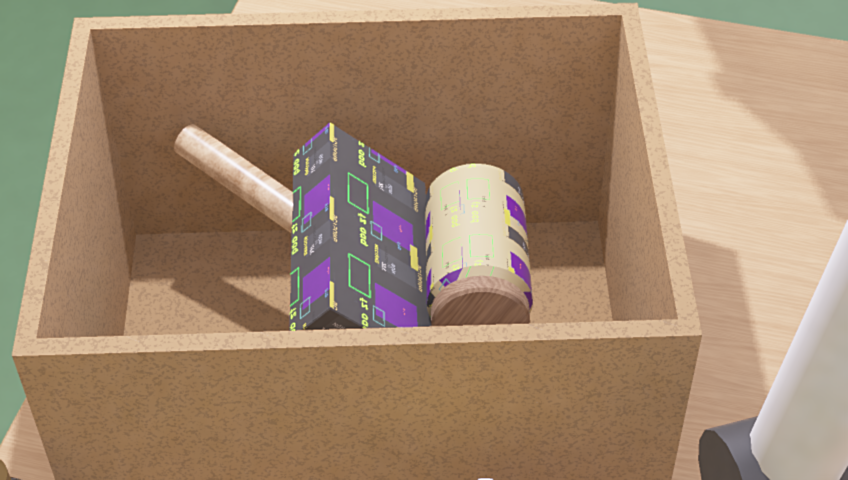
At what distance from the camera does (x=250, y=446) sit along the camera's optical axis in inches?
37.36

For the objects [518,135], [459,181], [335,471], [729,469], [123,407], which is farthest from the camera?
[518,135]

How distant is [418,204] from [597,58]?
169 millimetres

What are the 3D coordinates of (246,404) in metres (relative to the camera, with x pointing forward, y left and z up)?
(0.915, 0.108, -0.100)

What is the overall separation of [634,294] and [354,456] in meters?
0.233

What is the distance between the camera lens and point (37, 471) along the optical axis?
3.540 feet

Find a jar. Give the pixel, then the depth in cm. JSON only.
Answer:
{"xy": [477, 249], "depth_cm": 99.7}

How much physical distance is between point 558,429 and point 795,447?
0.627 feet

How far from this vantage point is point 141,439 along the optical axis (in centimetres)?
93.9

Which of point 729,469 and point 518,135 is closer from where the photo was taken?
point 729,469

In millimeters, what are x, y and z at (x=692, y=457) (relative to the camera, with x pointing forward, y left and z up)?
(1083, -193, -156)

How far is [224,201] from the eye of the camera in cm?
120.0

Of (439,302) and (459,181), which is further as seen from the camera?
(459,181)

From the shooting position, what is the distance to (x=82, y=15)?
8.643 ft

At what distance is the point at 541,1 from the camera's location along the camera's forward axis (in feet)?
4.662

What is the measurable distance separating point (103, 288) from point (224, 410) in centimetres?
20.9

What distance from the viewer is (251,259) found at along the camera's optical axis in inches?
47.51

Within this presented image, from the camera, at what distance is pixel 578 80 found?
111.5 centimetres
